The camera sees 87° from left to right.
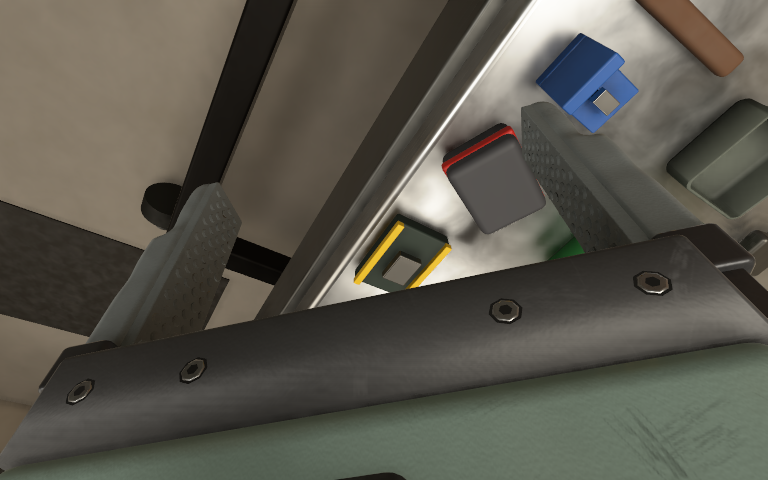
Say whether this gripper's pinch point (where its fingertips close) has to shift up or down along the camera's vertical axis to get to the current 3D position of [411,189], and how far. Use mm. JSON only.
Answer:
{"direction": "up", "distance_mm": 27}

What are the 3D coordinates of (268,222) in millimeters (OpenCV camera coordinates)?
(-426, -65, 1491)

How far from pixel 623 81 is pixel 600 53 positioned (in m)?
0.070

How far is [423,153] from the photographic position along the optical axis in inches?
15.94

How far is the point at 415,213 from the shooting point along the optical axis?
0.449 metres

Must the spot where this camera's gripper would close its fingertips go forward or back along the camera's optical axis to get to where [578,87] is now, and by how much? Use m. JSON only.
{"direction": "forward", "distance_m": 0.157}

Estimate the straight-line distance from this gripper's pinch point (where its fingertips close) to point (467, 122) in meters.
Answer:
0.264

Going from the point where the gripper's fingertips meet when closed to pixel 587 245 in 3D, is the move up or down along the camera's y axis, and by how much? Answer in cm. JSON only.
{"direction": "down", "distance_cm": 2.8}

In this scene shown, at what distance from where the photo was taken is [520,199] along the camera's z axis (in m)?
0.389

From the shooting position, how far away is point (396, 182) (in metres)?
0.430

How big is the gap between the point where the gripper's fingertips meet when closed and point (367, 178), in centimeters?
33.5

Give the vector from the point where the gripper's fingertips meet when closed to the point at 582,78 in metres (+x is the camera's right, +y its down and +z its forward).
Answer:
(0.157, -0.097, 0.158)

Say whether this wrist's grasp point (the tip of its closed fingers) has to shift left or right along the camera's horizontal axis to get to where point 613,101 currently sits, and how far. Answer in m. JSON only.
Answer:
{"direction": "right", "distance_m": 0.205}

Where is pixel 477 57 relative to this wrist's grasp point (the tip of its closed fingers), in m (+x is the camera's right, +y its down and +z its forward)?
(0.090, -0.139, 0.216)

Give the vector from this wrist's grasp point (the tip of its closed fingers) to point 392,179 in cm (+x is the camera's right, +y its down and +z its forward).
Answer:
(1.5, -4.0, 29.1)

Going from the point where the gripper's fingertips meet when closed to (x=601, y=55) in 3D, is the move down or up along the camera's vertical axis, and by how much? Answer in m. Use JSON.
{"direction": "up", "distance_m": 0.111}

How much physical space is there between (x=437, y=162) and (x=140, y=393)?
37.3 cm

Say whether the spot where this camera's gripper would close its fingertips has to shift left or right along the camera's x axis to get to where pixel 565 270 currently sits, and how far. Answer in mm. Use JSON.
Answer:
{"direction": "right", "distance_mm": 33}

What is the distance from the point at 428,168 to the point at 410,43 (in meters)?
0.857

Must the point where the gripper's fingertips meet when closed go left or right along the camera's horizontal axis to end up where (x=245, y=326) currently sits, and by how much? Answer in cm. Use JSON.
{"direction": "left", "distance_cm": 1.9}
